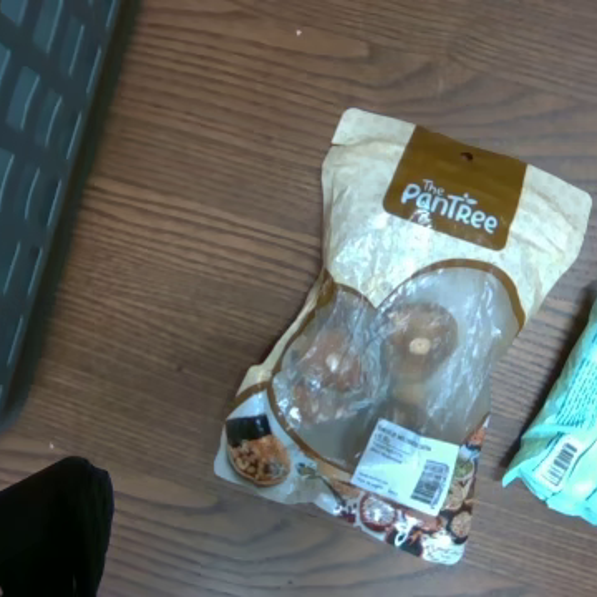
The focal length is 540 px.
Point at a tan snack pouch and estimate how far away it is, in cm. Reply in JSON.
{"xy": [453, 224], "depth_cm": 28.6}
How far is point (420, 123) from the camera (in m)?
0.321
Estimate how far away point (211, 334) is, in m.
0.316
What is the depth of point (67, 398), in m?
0.316
